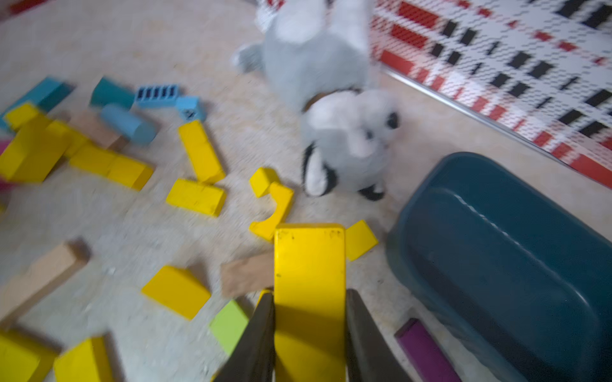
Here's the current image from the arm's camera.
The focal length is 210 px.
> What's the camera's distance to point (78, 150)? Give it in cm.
27.1 cm
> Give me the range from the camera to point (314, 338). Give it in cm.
8.1 cm
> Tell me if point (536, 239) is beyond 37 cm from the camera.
no
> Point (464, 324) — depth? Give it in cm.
17.1 cm
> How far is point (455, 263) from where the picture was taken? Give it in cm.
24.9 cm
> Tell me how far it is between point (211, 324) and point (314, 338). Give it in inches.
6.6 in
